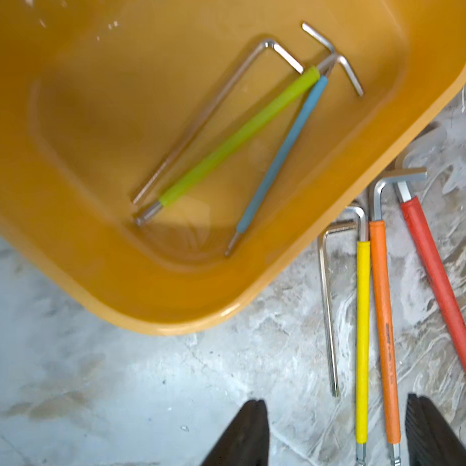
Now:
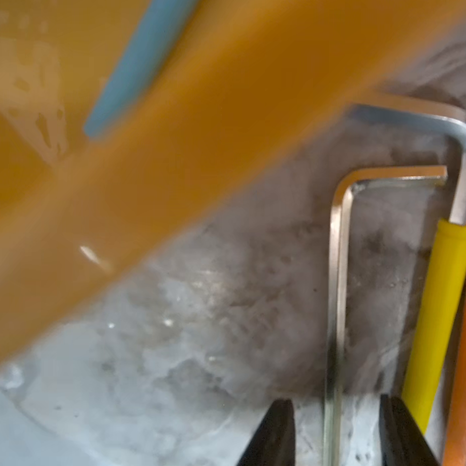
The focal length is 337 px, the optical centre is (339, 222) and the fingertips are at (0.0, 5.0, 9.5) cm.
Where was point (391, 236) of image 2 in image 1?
[341, 251]
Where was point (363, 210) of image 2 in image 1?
[330, 242]
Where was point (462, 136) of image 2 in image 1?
[359, 212]
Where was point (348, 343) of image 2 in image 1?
[331, 297]
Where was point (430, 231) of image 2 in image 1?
[355, 246]
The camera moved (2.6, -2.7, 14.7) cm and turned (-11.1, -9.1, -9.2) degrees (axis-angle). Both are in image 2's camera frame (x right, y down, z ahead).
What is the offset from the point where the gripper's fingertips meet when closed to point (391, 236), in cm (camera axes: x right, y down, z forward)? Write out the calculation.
In image 1: (341, 251)
Lens distortion: small
Corrected for the turn = (341, 251) rotated by (11.1, 9.1, 9.2) degrees = (396, 190)
Parallax in y = 190 - 236 = -46 px
Pixels from centre = 190 - 222 = -32 px
Depth = (focal length * move down - pixels from centre * move ahead) / parallax = (337 * (-2.7) - (-32) * 14.7) / (-46) = (-909.9 - (-470.4)) / (-46) = -439.5 / (-46) = 9.6 cm
Right of the camera = (x - centre x) * depth / focal length = (391 - 339) * 9.6 / 337 = 1.5 cm
Down from the camera = (y - centre y) * depth / focal length = (236 - 222) * 9.6 / 337 = 0.4 cm
Offset = (right, down, depth) - fingertips = (1.5, 0.4, 9.6) - (0.0, 5.0, 9.5) = (1.5, -4.6, 0.1) cm
Would the fingertips close on that exact spot? no
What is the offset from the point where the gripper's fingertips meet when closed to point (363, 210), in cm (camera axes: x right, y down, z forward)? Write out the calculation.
In image 1: (330, 242)
Lens distortion: small, but non-square pixels can throw off triangulation
Depth by eye: about 8.7 cm
Right of the camera = (x - centre x) * depth / focal length = (363 - 339) * 8.7 / 337 = 0.6 cm
Down from the camera = (y - centre y) * depth / focal length = (210 - 222) * 8.7 / 337 = -0.3 cm
Offset = (right, down, depth) - fingertips = (0.6, -0.3, 8.7) - (0.0, 5.0, 9.5) = (0.6, -5.3, -0.8) cm
Would the fingertips close on that exact spot? no
